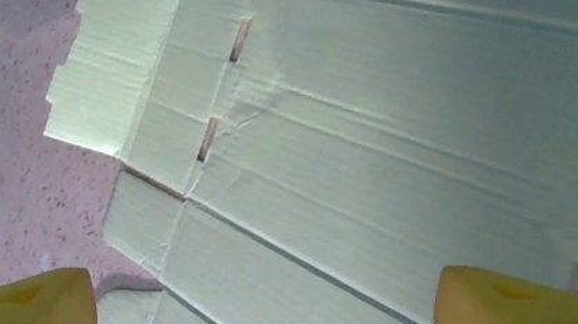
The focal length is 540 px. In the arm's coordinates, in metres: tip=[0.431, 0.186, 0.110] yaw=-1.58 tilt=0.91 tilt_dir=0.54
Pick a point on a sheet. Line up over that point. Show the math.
Sheet: pixel (431, 103)
Where the gripper would land: (435, 271)
Gap right in the image: about 0.005 m
Gap up in the image: about 0.054 m
Image right, in the arm's axes = (cos(yaw), sin(yaw)) = (cos(-1.58), sin(-1.58)) = (-0.009, -1.000)
Image up, in the arm's axes = (-sin(yaw), cos(yaw)) = (1.000, -0.009)
Move = gap right * image right + gap up * image up = 0.005 * (-0.009, -1.000) + 0.054 * (1.000, -0.009) = (0.054, -0.005) m
Target = tip + move = (0.431, 0.186) + (0.054, -0.005) = (0.485, 0.181) m
Distance to move = sqrt(0.054^2 + (-0.005)^2) = 0.054 m
Already lined up (within 0.02 m)? 0.054 >= 0.02, so no
